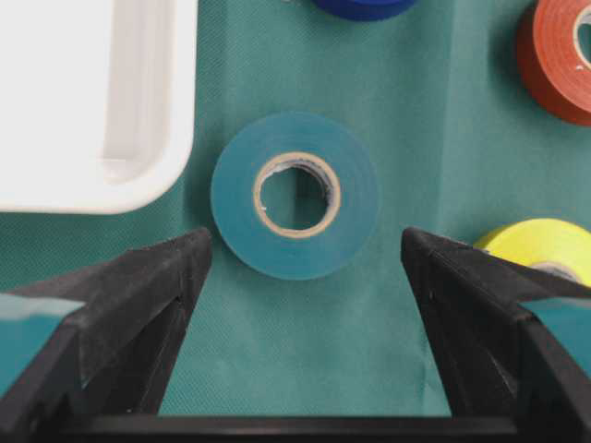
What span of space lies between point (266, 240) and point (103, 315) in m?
0.146

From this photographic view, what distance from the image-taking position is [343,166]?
25.3cm

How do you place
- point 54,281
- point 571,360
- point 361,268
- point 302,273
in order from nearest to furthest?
point 571,360
point 54,281
point 302,273
point 361,268

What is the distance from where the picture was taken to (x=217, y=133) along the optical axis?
267 mm

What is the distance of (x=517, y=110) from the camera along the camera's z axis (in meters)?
0.283

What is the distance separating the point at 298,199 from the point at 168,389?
10.1 cm

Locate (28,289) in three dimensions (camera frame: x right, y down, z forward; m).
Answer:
(-0.049, 0.014, 0.111)

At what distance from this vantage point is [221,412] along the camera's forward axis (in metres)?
0.253

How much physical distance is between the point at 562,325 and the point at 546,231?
0.183 m

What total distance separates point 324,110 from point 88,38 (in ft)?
0.365

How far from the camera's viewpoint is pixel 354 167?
0.254 metres

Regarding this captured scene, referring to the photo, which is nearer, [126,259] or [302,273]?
[126,259]

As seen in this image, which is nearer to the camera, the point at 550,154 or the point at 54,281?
the point at 54,281

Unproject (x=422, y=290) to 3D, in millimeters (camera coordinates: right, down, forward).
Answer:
(34, 18, 147)

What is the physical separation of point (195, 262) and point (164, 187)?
76mm

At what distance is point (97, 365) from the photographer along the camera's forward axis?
102mm

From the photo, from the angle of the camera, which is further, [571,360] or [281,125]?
[281,125]

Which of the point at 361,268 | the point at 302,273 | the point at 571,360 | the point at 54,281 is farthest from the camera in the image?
the point at 361,268

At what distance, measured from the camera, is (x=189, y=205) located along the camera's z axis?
262mm

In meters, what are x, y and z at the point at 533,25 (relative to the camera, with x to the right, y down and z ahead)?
(0.114, -0.088, 0.269)

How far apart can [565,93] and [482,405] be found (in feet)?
0.637

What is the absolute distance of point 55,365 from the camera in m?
0.090

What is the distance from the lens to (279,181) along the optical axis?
267 mm
